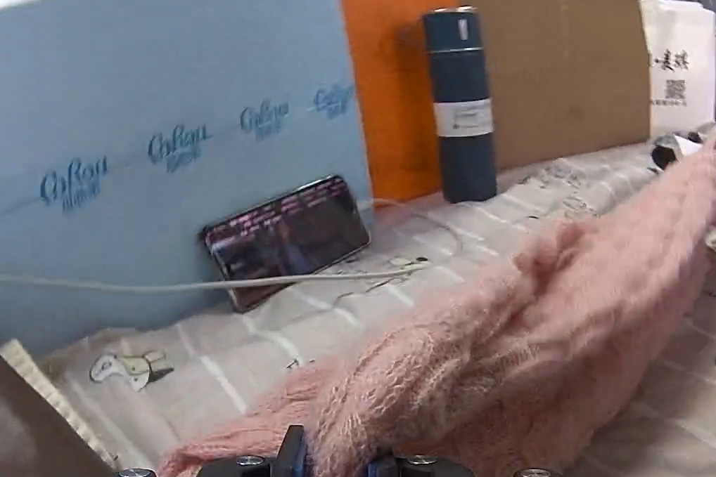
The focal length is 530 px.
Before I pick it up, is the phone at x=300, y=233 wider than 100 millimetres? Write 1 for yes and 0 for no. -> 0
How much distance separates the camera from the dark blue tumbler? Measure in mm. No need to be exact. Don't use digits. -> four hundred eighty-two millimetres
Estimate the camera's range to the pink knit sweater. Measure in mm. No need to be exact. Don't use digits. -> one hundred forty-two millimetres
